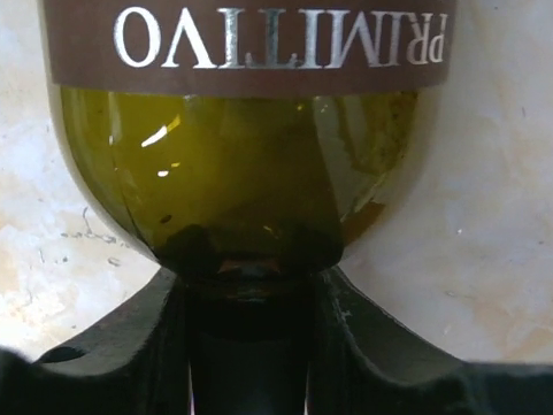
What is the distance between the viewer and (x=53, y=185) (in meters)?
0.149

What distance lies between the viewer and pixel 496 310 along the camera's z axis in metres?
0.154

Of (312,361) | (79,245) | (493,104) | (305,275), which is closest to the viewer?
(312,361)

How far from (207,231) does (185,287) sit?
19 mm

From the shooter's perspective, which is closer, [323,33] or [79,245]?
[323,33]

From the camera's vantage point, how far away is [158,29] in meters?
0.081

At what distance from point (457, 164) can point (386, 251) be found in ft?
0.106

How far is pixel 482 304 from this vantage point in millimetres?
153

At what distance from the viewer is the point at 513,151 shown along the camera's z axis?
0.137 meters

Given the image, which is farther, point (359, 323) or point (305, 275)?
point (305, 275)

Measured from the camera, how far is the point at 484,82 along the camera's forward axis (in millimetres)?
131

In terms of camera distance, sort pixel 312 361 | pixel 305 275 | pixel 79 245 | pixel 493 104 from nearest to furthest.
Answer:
pixel 312 361, pixel 305 275, pixel 493 104, pixel 79 245

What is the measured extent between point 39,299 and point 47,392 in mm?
144

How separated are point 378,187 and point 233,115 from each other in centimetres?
3.5

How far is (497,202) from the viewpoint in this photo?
0.142 m

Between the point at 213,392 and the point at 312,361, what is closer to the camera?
the point at 312,361

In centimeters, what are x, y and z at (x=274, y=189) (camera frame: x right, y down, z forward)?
(0.0, -0.3, 9.2)

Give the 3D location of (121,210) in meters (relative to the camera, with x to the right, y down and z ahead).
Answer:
(-0.031, 0.001, 0.099)

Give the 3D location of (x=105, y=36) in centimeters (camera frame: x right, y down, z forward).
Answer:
(-3.0, -3.0, 8.4)

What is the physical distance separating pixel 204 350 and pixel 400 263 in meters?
0.076

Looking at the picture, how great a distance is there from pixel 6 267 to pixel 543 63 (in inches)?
6.71

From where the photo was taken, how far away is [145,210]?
96 millimetres

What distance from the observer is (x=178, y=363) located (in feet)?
0.226
